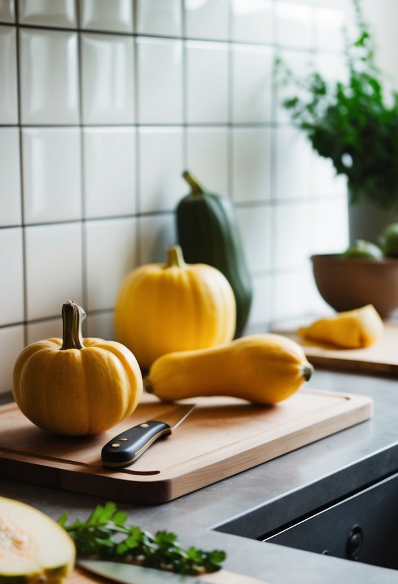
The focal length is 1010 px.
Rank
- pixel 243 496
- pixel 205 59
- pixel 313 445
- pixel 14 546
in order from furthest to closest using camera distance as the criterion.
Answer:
pixel 205 59 → pixel 313 445 → pixel 243 496 → pixel 14 546

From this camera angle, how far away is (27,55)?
143 centimetres

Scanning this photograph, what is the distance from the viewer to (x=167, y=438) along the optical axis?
115 centimetres

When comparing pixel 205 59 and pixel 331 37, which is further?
pixel 331 37

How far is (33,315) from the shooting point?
1.48 m

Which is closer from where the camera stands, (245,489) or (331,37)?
(245,489)

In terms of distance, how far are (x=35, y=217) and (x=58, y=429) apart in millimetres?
440

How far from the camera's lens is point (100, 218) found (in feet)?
5.19

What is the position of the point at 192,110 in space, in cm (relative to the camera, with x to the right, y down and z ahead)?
(-1, -31, 176)

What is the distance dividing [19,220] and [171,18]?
488mm

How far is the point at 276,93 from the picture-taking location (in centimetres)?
199

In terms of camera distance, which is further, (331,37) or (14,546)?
(331,37)

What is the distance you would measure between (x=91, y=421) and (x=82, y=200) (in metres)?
0.52

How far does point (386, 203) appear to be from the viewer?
1.99m

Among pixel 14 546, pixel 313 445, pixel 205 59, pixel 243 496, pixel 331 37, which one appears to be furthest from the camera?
pixel 331 37

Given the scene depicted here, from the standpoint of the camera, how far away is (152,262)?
1700mm

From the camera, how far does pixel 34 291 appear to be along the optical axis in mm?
1477

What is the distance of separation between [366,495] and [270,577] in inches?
15.3

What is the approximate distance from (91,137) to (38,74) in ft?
0.47

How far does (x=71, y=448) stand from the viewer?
111 centimetres

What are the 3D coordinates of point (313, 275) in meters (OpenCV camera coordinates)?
(0.21, -0.03, 1.90)

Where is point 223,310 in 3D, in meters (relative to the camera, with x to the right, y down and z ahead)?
(0.04, 0.03, 1.50)

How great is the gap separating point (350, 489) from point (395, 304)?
0.79 metres
